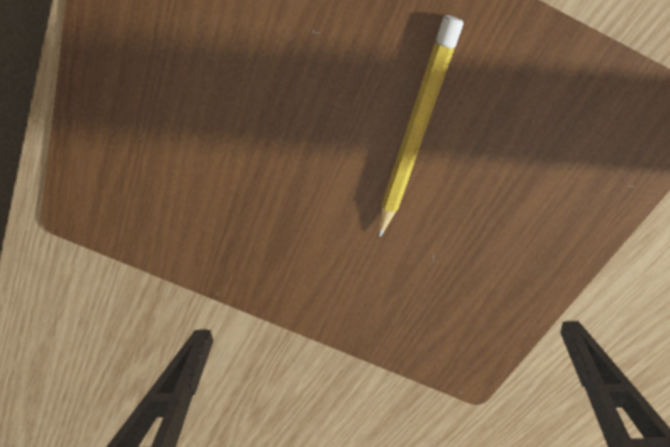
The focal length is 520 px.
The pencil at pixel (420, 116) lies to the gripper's right.
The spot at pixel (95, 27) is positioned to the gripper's left.
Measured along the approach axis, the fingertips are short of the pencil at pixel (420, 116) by 17 cm.
